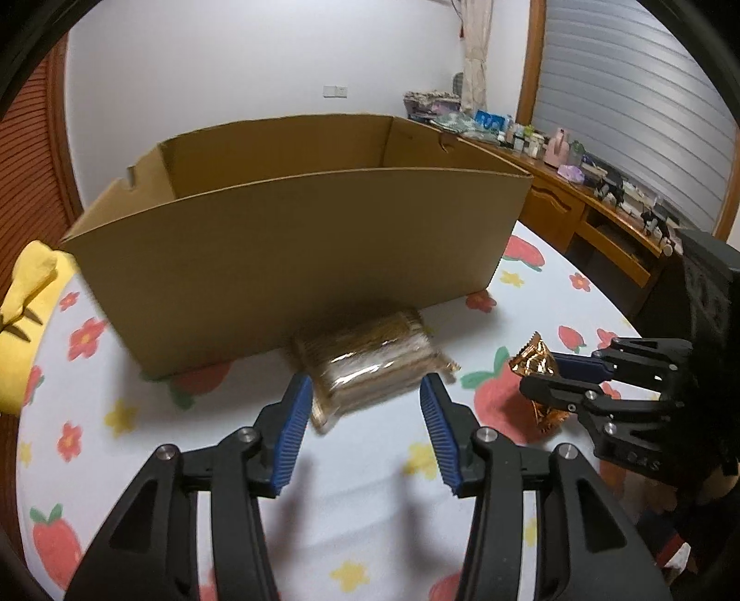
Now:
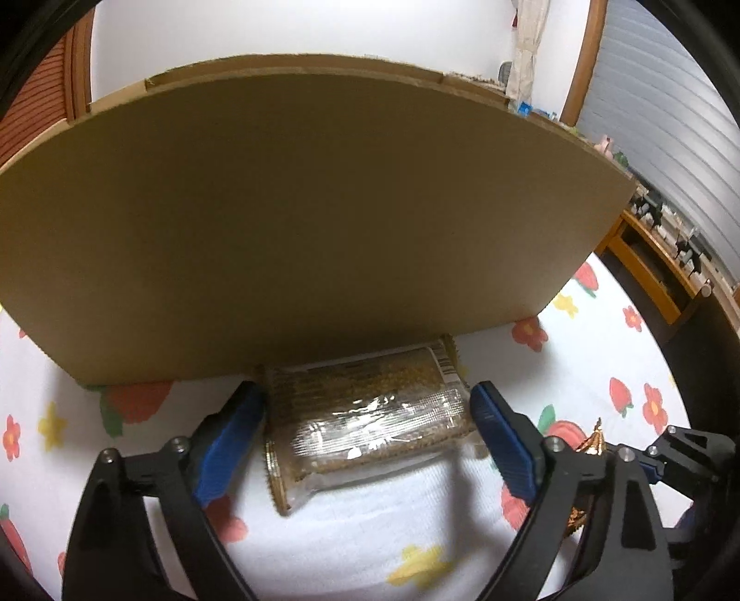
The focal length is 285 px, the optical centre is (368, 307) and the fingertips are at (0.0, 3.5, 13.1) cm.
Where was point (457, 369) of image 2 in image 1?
[422, 325]
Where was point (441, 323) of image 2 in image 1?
[407, 298]
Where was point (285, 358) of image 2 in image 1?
[307, 330]
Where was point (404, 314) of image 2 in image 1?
[381, 291]
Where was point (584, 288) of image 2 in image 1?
[530, 265]
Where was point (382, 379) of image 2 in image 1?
[373, 331]
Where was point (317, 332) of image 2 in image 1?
[327, 309]
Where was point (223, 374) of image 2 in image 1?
[267, 350]
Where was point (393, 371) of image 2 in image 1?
[379, 325]
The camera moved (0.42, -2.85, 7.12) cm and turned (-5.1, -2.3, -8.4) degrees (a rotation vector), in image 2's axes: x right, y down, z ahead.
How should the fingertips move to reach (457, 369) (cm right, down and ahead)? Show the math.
Same point in image 1: (422, 325)
Lens distortion: small
Corrected for the turn = (422, 325) rotated by (5.1, 2.3, 8.4) degrees = (432, 308)
Parallax in y = 308 − 369 = -61 px
Pixels from centre = 308 − 307 = 1 px
Depth = (focal length × move down − pixels from centre × move ahead) ÷ parallax = (285 × (-2.85) − 1 × 7.12) ÷ (-61) = (-812.25 − 7.12) ÷ (-61) = -819.37 ÷ (-61) = 13.4 cm
Right of the camera ≈ 4.4 cm
Down from the camera ≈ 3.1 cm
Offset = (right, down, depth) − fingertips = (4.4, 3.1, 13.4) − (0.0, 3.5, 13.1) = (4.4, -0.4, 0.3) cm
Between the fingers? maybe
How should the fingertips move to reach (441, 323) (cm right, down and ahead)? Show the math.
Same point in image 1: (407, 298)
Lens distortion: small
Corrected for the turn = (407, 298) rotated by (5.1, 2.3, 8.4) degrees = (422, 279)
Parallax in y = 279 − 323 = -44 px
Pixels from centre = 279 − 307 = -28 px
Depth = (focal length × move down − pixels from centre × move ahead) ÷ parallax = (285 × (-2.85) − (-28) × 7.12) ÷ (-44) = (-812.25 − (-199.36)) ÷ (-44) = -612.89 ÷ (-44) = 13.9 cm
Right of the camera = (x − centre x) × depth ÷ focal length = (441 − 368) × 13.9 ÷ 285 = 3.6 cm
Down from the camera = (y − centre y) × depth ÷ focal length = (323 − 307) × 13.9 ÷ 285 = 0.8 cm
Offset = (right, down, depth) − fingertips = (3.6, 0.8, 13.9) − (0.0, 3.5, 13.1) = (3.6, -2.7, 0.8) cm
Between the fingers? no
